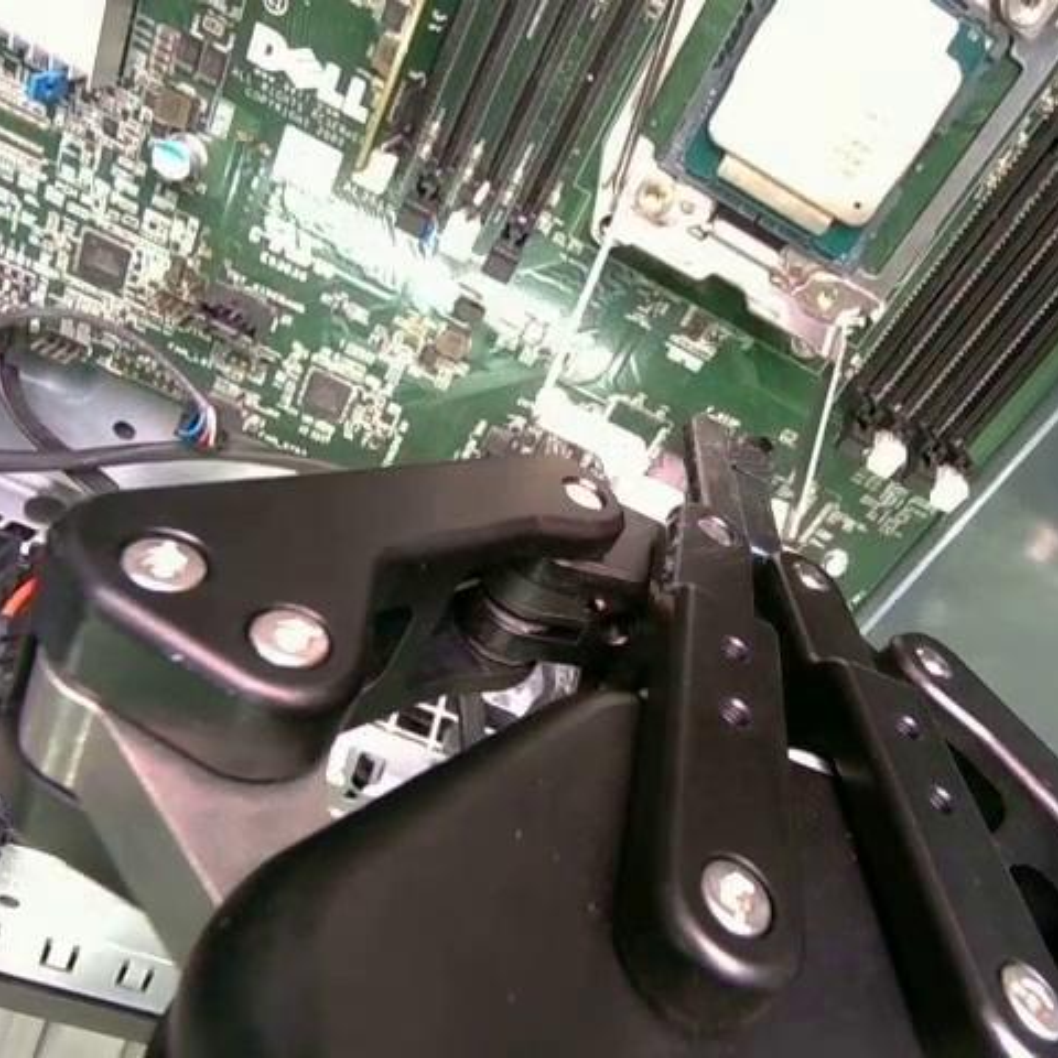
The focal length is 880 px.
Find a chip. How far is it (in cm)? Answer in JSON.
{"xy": [102, 263], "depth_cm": 20.7}
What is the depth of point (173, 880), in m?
0.06
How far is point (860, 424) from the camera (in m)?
0.21
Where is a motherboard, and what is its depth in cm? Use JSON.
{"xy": [419, 230], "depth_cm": 18.6}
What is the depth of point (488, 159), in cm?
19.1
